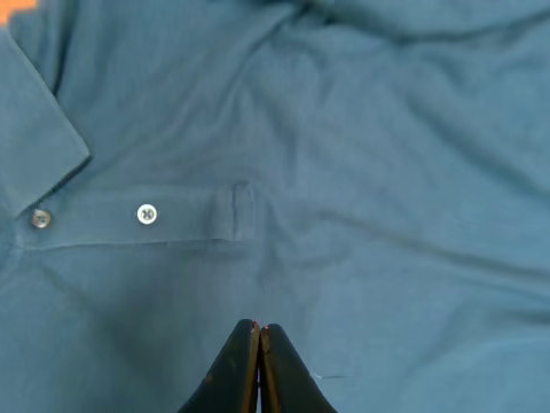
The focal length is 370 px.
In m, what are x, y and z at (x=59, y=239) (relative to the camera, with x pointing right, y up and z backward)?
(-0.133, -0.020, -0.223)

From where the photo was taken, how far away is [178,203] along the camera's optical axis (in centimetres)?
23.7

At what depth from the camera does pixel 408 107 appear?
0.273 meters

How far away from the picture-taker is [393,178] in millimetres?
264

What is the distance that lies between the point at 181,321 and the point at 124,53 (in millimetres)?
179

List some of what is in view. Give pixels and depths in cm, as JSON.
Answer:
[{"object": "collar", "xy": [15, 104], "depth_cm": 22.7}, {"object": "button placket", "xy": [148, 215], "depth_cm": 23.3}]

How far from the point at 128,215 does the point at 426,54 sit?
242mm

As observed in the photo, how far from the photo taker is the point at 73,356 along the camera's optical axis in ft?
0.710

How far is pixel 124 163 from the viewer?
0.769ft

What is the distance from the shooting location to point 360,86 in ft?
0.880

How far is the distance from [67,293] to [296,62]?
0.697 feet

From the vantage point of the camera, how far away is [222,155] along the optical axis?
246mm

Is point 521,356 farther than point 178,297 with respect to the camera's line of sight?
Yes

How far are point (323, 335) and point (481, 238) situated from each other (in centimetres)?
13.4

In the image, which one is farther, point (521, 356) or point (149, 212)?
point (521, 356)

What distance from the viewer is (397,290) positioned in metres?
0.255

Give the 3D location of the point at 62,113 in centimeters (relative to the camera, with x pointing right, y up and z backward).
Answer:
(-13.5, 5.9, -23.1)

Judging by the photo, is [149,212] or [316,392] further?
[149,212]
